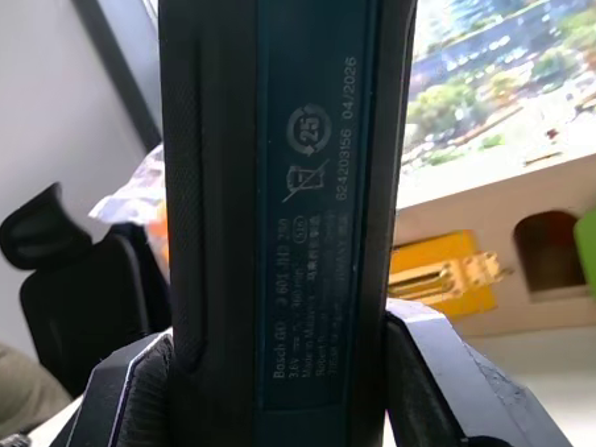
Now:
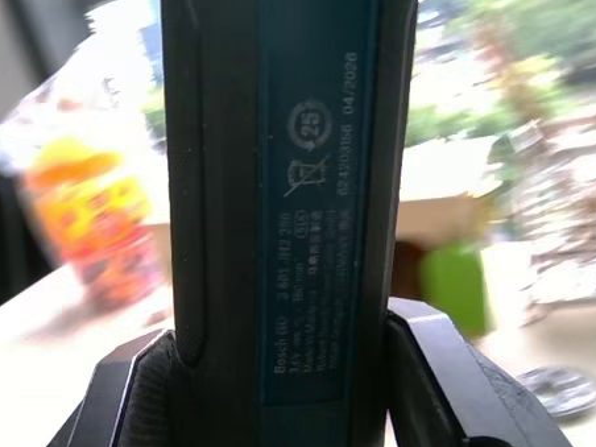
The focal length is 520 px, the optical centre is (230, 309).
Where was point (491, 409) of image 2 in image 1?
on the gripper
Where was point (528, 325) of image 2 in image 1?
out of view
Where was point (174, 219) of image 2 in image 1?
on the gripper
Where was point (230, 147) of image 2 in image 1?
on the gripper
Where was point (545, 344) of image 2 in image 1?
out of view
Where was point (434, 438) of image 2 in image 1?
on the gripper
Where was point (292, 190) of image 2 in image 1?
moved
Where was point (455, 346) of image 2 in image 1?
on the gripper
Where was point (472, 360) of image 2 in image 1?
on the gripper
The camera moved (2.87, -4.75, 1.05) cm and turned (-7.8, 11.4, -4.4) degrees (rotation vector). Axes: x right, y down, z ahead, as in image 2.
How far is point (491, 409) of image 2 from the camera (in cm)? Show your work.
Same point in image 1: it moves with the camera, so can't triangulate
Depth ≈ 6.2 cm
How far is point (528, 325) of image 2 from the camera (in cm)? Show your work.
Same point in image 1: out of view, so can't triangulate
Depth ≈ 32.7 cm
